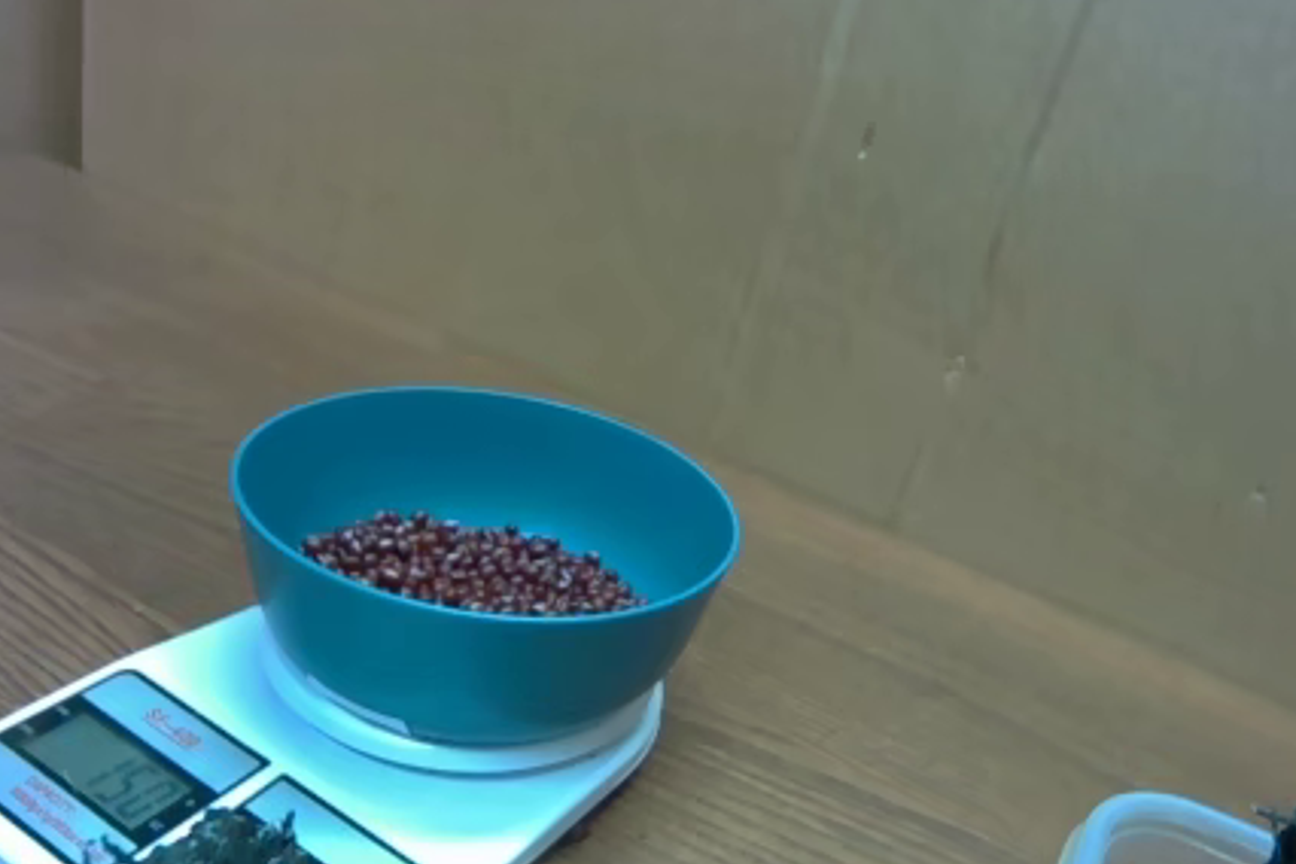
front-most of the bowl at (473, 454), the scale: The scale.
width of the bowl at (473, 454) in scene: 6.0 inches.
